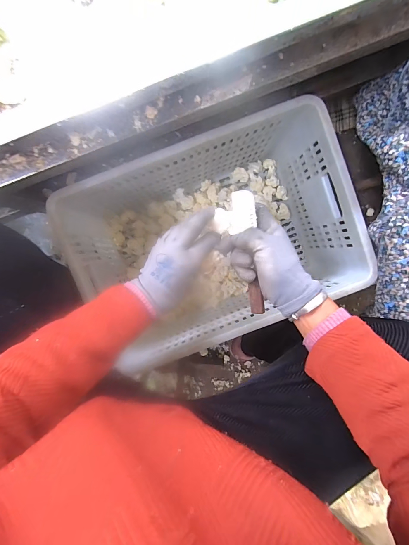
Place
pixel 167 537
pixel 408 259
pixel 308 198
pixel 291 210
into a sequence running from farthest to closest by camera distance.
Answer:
pixel 291 210 > pixel 308 198 > pixel 408 259 > pixel 167 537

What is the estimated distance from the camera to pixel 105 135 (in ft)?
1.159

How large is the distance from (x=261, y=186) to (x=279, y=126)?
189 millimetres

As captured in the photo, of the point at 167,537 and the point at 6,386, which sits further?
the point at 6,386

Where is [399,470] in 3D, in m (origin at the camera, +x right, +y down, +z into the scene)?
(0.170, 0.173, 0.238)

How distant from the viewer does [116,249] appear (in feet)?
2.377

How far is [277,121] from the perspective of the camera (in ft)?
1.657

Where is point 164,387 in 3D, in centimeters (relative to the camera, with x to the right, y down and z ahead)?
(-10.9, 31.5, 75.1)

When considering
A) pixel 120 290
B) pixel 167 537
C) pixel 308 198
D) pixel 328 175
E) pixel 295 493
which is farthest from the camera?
pixel 308 198

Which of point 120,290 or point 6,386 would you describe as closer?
point 6,386

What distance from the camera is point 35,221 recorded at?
553 mm

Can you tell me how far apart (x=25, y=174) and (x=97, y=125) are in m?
0.113

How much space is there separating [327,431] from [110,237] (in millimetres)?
614

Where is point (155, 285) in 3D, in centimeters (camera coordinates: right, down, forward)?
(-6.1, 1.6, 34.0)

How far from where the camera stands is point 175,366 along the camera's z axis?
760mm

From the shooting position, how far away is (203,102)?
0.354 metres

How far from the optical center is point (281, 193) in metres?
0.714

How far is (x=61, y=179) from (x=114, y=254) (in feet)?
0.816

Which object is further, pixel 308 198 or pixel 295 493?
pixel 308 198

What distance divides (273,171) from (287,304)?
50.4 cm

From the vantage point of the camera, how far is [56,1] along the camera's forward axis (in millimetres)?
362

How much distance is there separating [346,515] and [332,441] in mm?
226

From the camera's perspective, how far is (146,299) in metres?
0.342
